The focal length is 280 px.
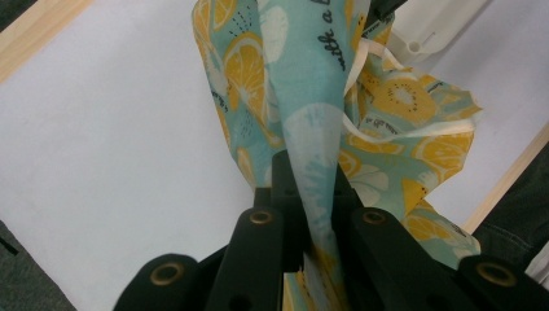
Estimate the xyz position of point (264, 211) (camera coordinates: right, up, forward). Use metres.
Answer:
(-0.003, -0.015, 0.076)

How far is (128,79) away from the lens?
1.096ft

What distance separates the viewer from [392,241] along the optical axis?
0.063 meters

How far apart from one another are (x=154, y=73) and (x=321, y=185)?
12.53 inches

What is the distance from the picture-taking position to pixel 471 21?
0.336 m

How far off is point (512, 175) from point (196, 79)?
38.9 centimetres

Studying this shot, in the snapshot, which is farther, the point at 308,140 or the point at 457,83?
the point at 457,83

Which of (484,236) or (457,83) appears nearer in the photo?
(457,83)

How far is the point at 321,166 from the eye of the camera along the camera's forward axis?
8.0 cm

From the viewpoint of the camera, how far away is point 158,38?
340mm

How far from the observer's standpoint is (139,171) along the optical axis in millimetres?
322

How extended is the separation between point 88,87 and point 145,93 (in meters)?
0.070

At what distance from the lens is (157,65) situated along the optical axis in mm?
336

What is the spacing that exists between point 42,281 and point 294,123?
381 millimetres

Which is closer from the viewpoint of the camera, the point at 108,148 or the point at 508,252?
the point at 108,148

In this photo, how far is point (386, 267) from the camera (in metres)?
0.055

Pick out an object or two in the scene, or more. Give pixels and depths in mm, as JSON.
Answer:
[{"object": "bag", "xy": [317, 161], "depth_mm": 79}, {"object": "counter", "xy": [117, 130], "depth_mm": 327}]

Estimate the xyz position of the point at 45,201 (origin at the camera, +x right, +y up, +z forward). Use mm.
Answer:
(-262, -52, 319)
